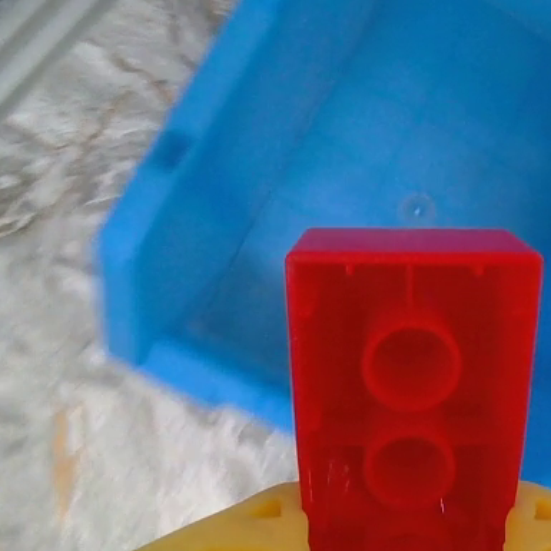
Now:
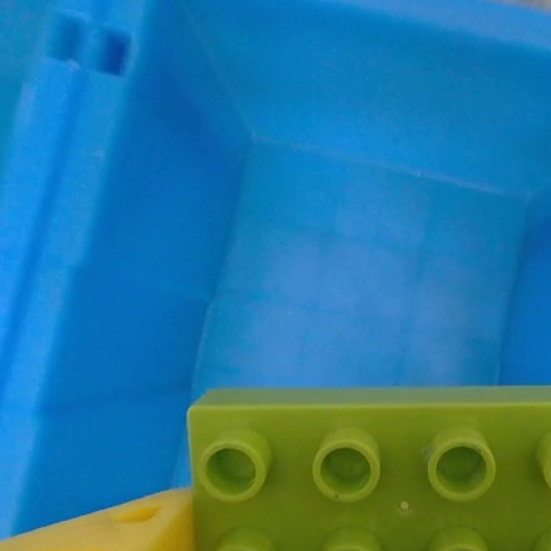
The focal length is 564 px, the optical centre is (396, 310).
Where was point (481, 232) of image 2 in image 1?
out of view
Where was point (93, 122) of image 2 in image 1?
out of view
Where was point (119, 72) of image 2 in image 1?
out of view
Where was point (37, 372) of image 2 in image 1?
out of view
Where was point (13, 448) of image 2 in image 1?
out of view
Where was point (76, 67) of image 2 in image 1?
out of view
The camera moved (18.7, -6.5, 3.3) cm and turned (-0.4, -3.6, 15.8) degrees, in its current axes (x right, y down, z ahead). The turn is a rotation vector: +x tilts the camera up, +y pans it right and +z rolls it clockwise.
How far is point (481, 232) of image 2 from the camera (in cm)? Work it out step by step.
Same point in image 1: out of view, so can't triangulate
Depth ≈ 24.7 cm
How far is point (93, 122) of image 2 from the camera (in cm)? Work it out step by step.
Same point in image 1: out of view, so can't triangulate
Depth ≈ 13.4 cm
